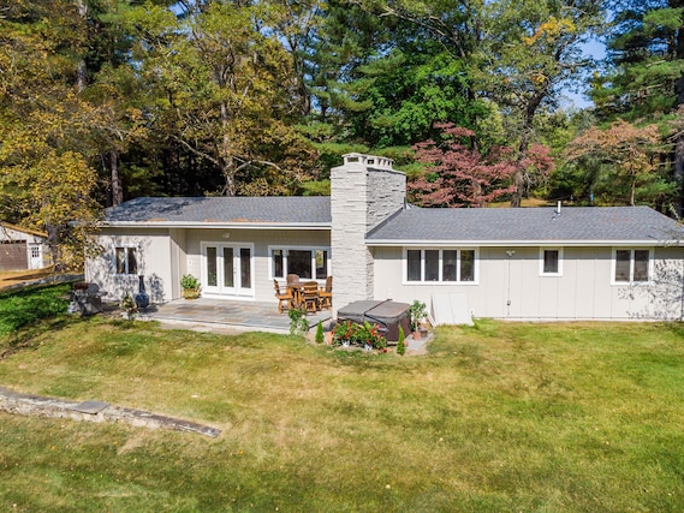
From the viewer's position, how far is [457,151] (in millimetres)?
24568

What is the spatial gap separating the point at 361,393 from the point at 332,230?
5.99 m

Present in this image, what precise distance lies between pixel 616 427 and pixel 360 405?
4.28 m

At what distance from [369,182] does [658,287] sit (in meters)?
8.64

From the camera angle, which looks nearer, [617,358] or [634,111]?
[617,358]

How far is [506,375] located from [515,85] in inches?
763

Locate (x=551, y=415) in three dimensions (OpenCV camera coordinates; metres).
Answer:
(3.62, 2.75, 8.03)

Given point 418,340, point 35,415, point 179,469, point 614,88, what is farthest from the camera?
point 614,88

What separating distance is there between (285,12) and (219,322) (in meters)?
18.1

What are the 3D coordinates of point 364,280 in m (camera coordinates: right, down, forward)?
(0.66, 0.69, 13.51)

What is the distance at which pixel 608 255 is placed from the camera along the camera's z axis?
12927 mm

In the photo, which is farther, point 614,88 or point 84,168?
point 614,88

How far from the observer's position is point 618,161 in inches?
936

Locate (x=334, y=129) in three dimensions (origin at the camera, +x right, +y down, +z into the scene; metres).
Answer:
(-0.39, -7.20, 26.65)

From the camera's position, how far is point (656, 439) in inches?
281

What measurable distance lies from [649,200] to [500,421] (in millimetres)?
24513

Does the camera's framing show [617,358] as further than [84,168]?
No

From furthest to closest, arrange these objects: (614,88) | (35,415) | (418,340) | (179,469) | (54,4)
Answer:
(614,88) > (54,4) > (418,340) > (35,415) > (179,469)

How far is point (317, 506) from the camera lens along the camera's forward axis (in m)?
6.10

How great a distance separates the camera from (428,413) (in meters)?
8.23

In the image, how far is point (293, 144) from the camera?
26971 mm

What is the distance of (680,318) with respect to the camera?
1302cm

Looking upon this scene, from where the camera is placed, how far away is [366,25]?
27077 millimetres
